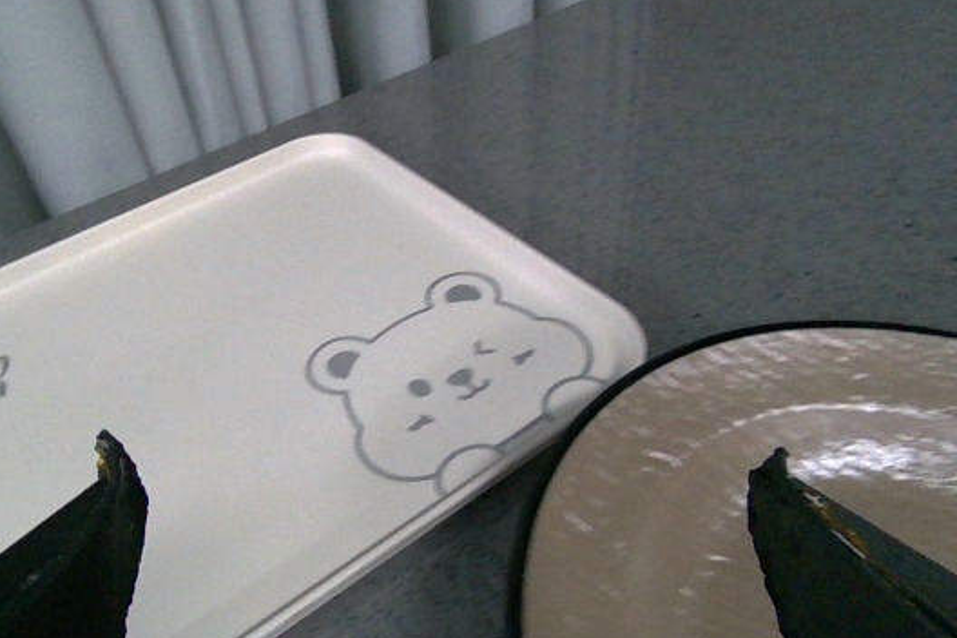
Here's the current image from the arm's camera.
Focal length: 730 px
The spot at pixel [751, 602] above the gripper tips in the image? no
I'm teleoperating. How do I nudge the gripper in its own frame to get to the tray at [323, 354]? left by 3.3 centimetres, then down by 10.6 centimetres, then forward by 21.2 centimetres
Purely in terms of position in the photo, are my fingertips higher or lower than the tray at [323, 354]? lower
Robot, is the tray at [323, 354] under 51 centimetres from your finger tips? yes
